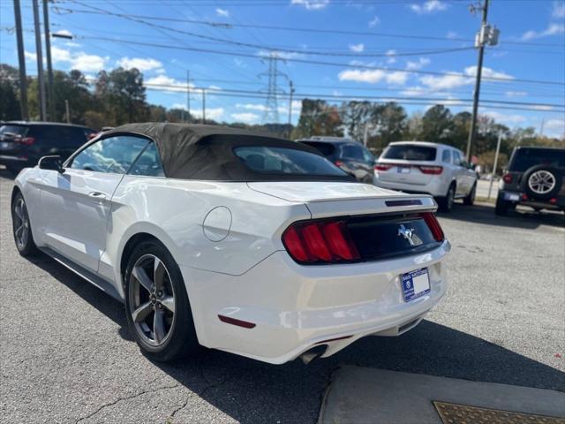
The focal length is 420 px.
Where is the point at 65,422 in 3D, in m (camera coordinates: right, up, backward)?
(-1.11, -1.08, -2.13)

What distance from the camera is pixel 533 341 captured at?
3.42m

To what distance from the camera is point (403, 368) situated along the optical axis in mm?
2889

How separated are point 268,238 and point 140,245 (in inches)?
43.5

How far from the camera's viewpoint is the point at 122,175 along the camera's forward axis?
323 cm

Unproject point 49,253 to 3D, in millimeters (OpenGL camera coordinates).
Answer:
(-2303, -406, -4113)

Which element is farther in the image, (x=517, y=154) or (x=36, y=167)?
(x=517, y=154)

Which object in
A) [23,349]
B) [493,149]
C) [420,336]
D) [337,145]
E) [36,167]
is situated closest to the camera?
[23,349]

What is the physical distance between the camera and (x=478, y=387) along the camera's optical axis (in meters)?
2.70

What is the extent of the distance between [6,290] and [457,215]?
33.2 feet

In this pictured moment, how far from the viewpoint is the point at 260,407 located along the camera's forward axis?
91.8 inches

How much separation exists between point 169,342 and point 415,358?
176 centimetres

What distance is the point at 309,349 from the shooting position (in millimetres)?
2129

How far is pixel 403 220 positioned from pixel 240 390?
4.74ft

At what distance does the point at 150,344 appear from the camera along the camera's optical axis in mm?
2736

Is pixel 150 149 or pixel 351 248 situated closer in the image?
pixel 351 248

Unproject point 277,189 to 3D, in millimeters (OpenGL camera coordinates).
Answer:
(-29, 136, -2508)

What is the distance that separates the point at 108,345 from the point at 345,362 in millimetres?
1680

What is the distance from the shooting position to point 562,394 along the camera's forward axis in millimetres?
2688

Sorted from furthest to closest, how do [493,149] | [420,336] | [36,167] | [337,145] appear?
[493,149] > [337,145] > [36,167] > [420,336]

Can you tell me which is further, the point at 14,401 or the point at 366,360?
the point at 366,360

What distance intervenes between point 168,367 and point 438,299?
184 centimetres

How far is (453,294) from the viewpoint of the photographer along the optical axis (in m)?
4.43
